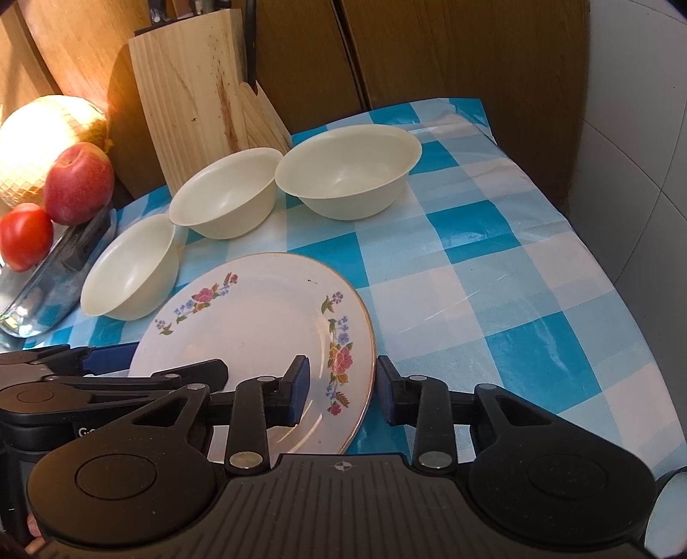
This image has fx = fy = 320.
Does the spot at pixel (442, 245) lie beyond 13 centimeters of the camera?
(A) No
(B) Yes
B
Quick one: depth of the spot at pixel (154, 352)?
(A) 17.8 centimeters
(B) 27.9 centimeters
A
Measure the straight-line distance from the spot at pixel (124, 287) to the spot at pixel (442, 245).
(A) 17.0 centimeters
(B) 10.1 centimeters
(C) 28.6 centimeters
C
Tell me the distance between the spot at pixel (421, 31) and the spot at pixel (460, 361).
(A) 18.8 centimeters
(B) 9.6 centimeters
(C) 36.8 centimeters
C
Estimate depth: the spot at pixel (421, 31).
(A) 8.2 centimeters
(B) 28.0 centimeters
(C) 51.8 centimeters
(D) 15.2 centimeters
B
What's the distance between the spot at pixel (267, 510) and the spot at pixel (154, 352)?
(A) 9.4 centimeters
(B) 32.1 centimeters
(C) 17.4 centimeters
C
Need depth of the spot at pixel (460, 361) from the camera.
(A) 9.4 centimeters
(B) 5.5 centimeters
(C) 16.2 centimeters
C
In this image, which is closer: the spot at pixel (124, 287) or the spot at pixel (267, 510)?
(A) the spot at pixel (267, 510)
(B) the spot at pixel (124, 287)
A
